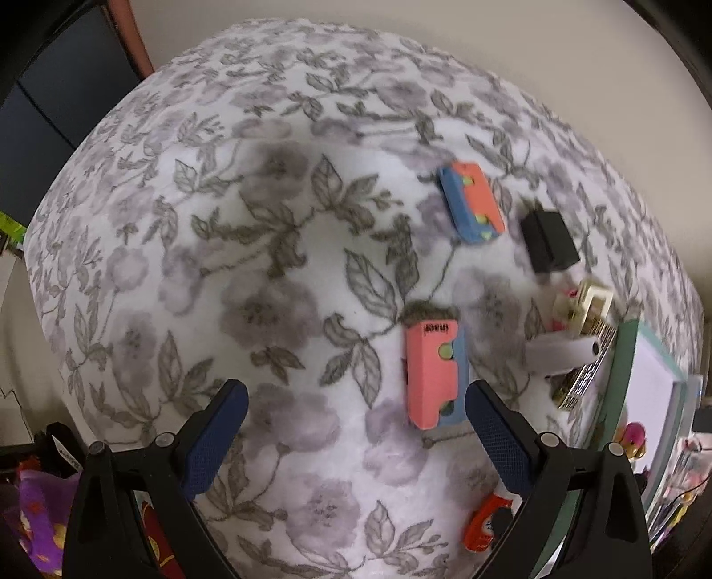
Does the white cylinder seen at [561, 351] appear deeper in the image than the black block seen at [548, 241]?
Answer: No.
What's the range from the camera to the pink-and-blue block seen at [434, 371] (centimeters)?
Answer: 16.2 cm.
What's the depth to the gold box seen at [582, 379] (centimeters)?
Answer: 15.5 cm.
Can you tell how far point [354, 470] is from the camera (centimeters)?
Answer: 16.5 cm.
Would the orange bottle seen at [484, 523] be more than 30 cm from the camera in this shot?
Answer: No.
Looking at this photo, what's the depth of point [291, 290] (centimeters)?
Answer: 19.0 cm.
